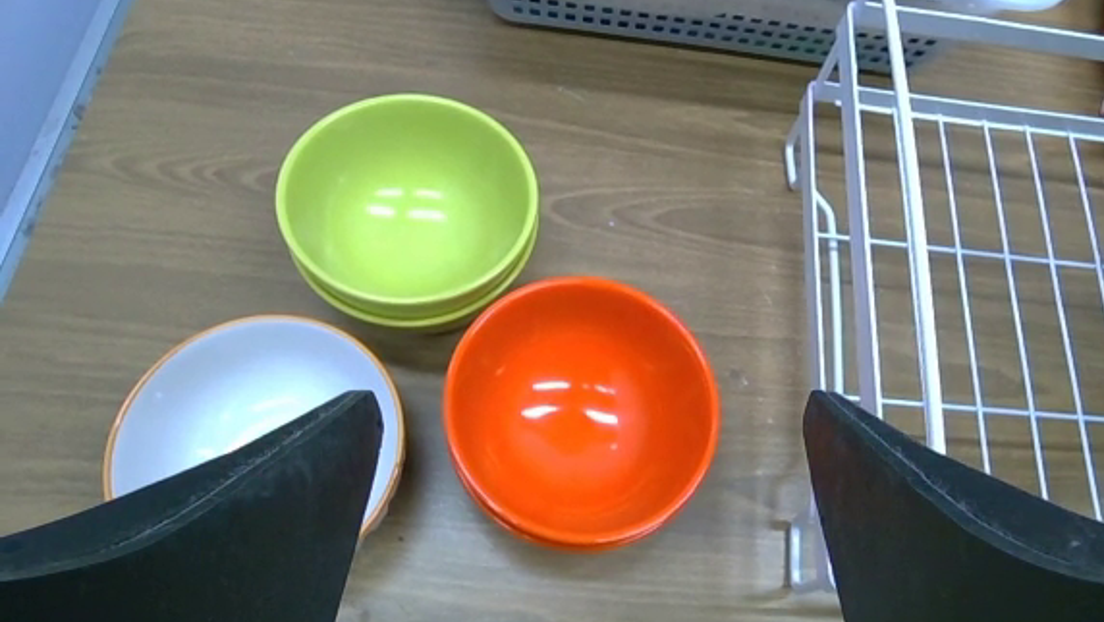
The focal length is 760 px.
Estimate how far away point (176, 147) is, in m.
0.40
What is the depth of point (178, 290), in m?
0.37
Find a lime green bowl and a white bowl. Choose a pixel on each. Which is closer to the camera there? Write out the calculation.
Lime green bowl: pixel (406, 192), depth ≈ 36.4 cm
White bowl: pixel (246, 375), depth ≈ 32.1 cm
Depths: 32.1 < 36.4
Closer to the camera: white bowl
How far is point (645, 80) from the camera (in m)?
0.46
